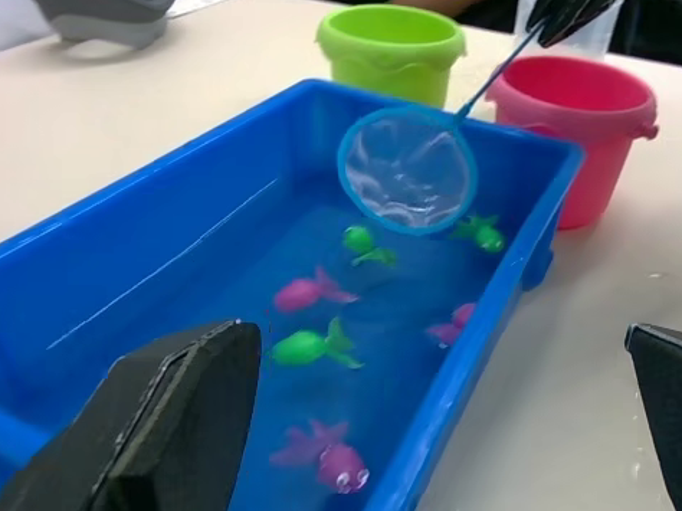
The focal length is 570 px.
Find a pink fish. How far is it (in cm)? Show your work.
Position in the image: (341, 471)
Opposite edges: (287, 433), (366, 468)
Size in pixels = √((366 − 287)² + (468 − 433)²) = 86 px
Physical size ≈ 3.8 cm
Distance from the camera = focal length × physical size ÷ size in pixels = 570 × 3.8 ÷ 86 = 25.2 cm
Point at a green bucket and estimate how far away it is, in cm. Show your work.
Position in the image: (399, 51)
Opposite edges: (318, 31), (452, 64)
Size in pixels = √((452 − 318)² + (64 − 31)²) = 138 px
Physical size ≈ 10.7 cm
Distance from the camera = focal length × physical size ÷ size in pixels = 570 × 10.7 ÷ 138 = 44.2 cm
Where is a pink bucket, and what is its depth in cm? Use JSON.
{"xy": [592, 115], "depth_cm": 34.6}
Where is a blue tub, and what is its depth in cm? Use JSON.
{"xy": [189, 243], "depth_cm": 31.5}
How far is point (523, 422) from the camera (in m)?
0.27
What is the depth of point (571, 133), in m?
0.35
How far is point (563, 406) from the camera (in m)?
0.28
